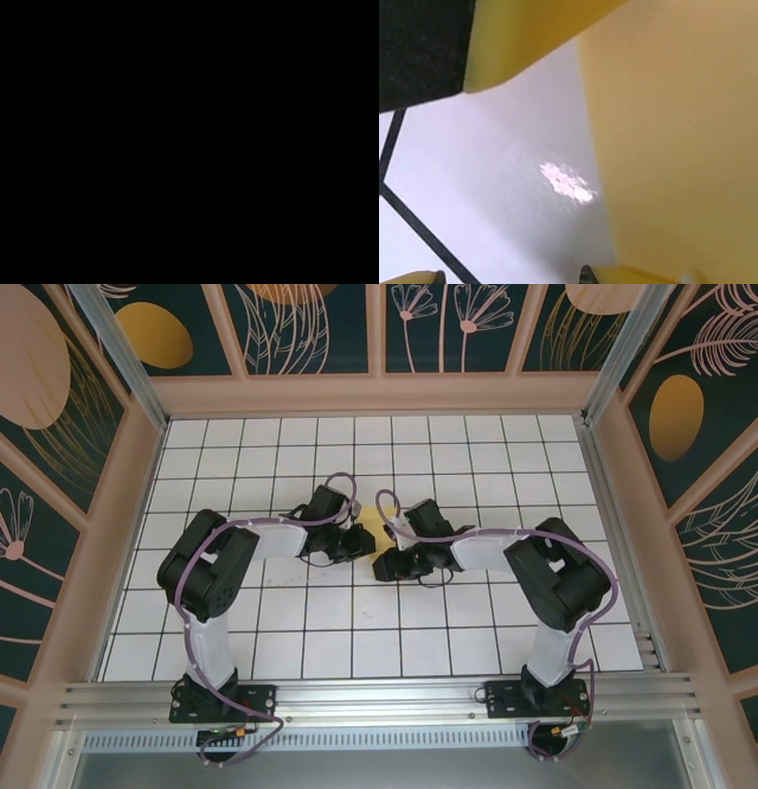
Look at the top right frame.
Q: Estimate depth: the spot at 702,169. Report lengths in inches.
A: Around 3.4 in.
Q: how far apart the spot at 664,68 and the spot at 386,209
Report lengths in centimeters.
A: 8.6 cm or so.
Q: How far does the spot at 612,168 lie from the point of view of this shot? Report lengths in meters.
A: Its depth is about 0.096 m.
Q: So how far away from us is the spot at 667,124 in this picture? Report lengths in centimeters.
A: The spot at 667,124 sits about 8.9 cm away.
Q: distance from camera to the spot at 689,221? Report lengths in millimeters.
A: The spot at 689,221 sits about 89 mm away.
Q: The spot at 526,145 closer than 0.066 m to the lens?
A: No.
